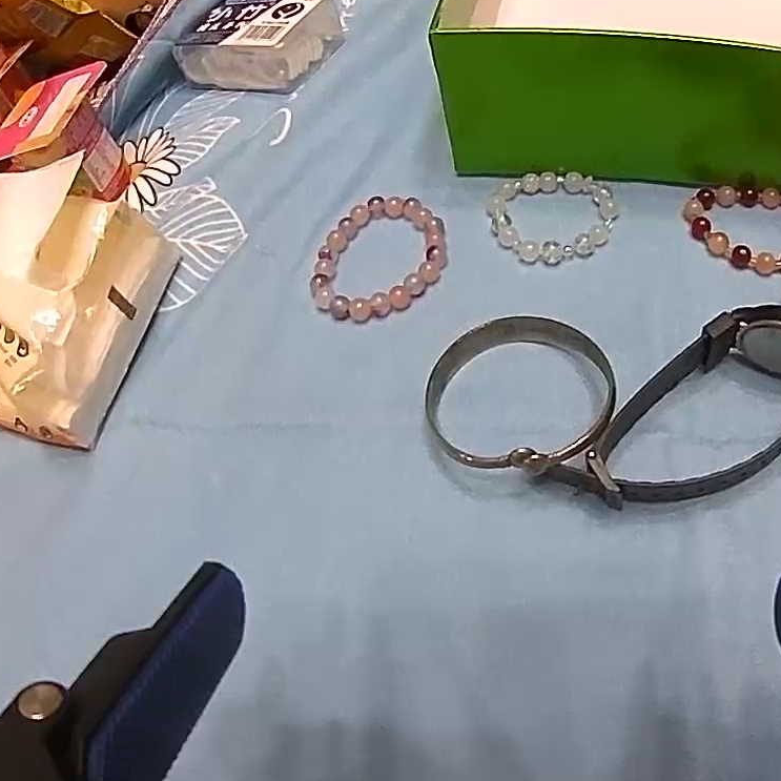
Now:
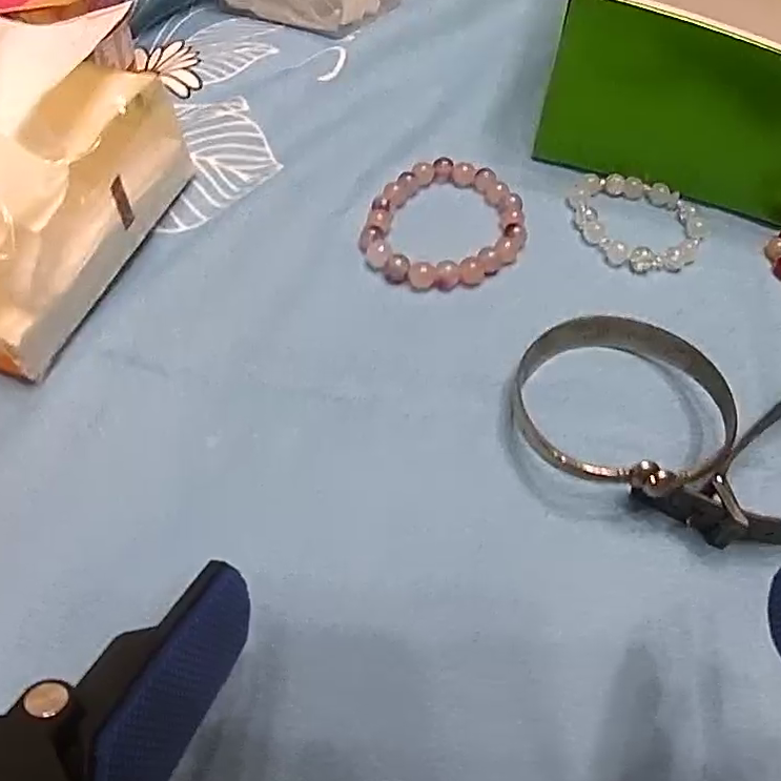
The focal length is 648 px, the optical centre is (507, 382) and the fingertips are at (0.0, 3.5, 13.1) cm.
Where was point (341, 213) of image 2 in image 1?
[297, 266]
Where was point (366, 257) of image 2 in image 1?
[316, 302]
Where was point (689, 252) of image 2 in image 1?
[599, 235]
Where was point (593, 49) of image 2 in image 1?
[470, 78]
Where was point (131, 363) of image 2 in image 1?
[153, 425]
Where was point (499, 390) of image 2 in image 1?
[423, 399]
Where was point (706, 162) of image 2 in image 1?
[623, 141]
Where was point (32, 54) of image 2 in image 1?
[25, 201]
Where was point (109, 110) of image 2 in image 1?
[92, 239]
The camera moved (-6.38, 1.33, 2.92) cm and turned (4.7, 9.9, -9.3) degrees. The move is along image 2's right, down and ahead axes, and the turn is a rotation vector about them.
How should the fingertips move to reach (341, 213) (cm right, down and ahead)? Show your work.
Match in image 1: (297, 266)
Lens distortion: small
With the camera's turn undone = (297, 266) rotated by (-4.7, -9.9, 9.3) degrees = (188, 270)
Parallax in x = 188 − 341 = -153 px
Pixels from centre = 188 − 507 = -319 px
Depth = (focal length × move right − pixels from centre × move ahead) ÷ parallax = (648 × (-6.38) − (-319) × 2.92) ÷ (-153) = (-4134.24 − (-931.48)) ÷ (-153) = -3202.76 ÷ (-153) = 20.9 cm
Right of the camera ≈ -5.6 cm
Down from the camera ≈ -5.7 cm
Offset = (right, down, depth) − fingertips = (-5.6, -5.7, 20.9) − (0.0, 3.5, 13.1) = (-5.6, -9.2, 7.8) cm
Between the fingers? no
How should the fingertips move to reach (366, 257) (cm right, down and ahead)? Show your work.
Match in image 1: (316, 302)
Lens distortion: small
With the camera's turn undone = (316, 302) rotated by (-4.7, -9.9, 9.3) degrees = (202, 311)
Parallax in x = 202 − 366 = -164 px
Pixels from centre = 202 − 507 = -305 px
Depth = (focal length × move right − pixels from centre × move ahead) ÷ parallax = (648 × (-6.38) − (-305) × 2.92) ÷ (-164) = (-4134.24 − (-890.6)) ÷ (-164) = -3243.64 ÷ (-164) = 19.8 cm
Right of the camera = (x − centre x) × depth ÷ focal length = (366 − 507) × 19.8 ÷ 648 = -4.3 cm
Down from the camera = (y − centre y) × depth ÷ focal length = (257 − 382) × 19.8 ÷ 648 = -3.8 cm
Offset = (right, down, depth) − fingertips = (-4.3, -3.8, 19.8) − (0.0, 3.5, 13.1) = (-4.3, -7.3, 6.7) cm
Between the fingers? no
